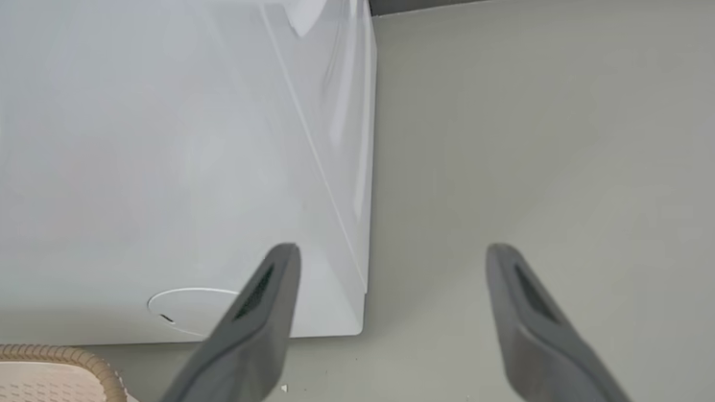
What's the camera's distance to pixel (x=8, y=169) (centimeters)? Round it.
26
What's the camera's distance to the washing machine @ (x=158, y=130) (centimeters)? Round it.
23
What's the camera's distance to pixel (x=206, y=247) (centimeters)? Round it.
32
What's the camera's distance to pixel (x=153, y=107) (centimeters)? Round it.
22
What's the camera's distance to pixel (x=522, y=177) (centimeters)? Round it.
55
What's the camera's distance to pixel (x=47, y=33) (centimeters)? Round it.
19
